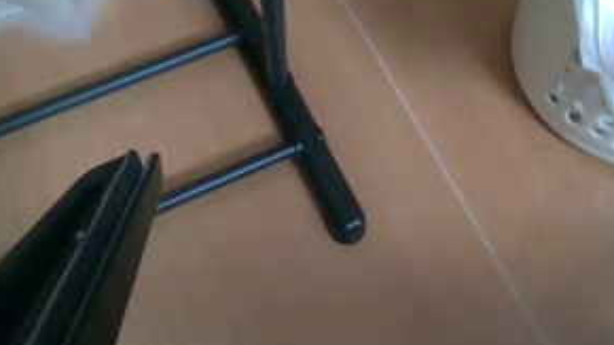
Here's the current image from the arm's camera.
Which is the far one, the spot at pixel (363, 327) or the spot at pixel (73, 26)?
The spot at pixel (73, 26) is the farther one.

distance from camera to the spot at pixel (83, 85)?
Roughly 85.4 centimeters from the viewpoint.

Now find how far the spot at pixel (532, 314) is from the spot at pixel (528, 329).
1.8 centimeters or so.

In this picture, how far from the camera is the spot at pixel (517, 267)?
Approximately 77.3 centimeters.

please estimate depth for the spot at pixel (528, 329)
It's roughly 74.6 centimeters from the lens.

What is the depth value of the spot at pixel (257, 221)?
Looks like 79.4 centimeters.

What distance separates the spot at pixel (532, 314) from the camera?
I'd estimate 75.3 centimeters.

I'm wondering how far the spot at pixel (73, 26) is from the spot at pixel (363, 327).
About 52.0 centimeters apart.

